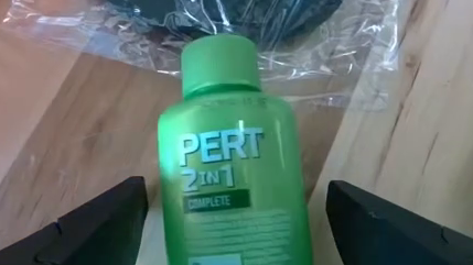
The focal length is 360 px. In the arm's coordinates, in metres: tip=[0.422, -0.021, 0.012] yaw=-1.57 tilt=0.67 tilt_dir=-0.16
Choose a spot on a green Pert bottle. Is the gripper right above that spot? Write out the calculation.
Green Pert bottle: at (228, 212)
Spot straight below the gripper: (237, 201)
Error right in the image ≈ -0.007 m
Error up in the image ≈ -0.006 m
Image right, in the arm's axes = (cos(yaw), sin(yaw)) = (cos(-1.57), sin(-1.57)) = (0.001, -1.000)
Image up, in the arm's axes = (-sin(yaw), cos(yaw)) = (1.000, 0.001)
Move = error right × image right + error up × image up = -0.007 × (0.001, -1.000) + (-0.006) × (1.000, 0.001) = (-0.006, 0.007) m
New position = tip + move = (0.422, -0.021) + (-0.006, 0.007) = (0.416, -0.014) m
Length of the move = √((-0.006)² + 0.007²) = 0.009 m
Lined up (within 0.02 m)? 0.009 < 0.02, so yes
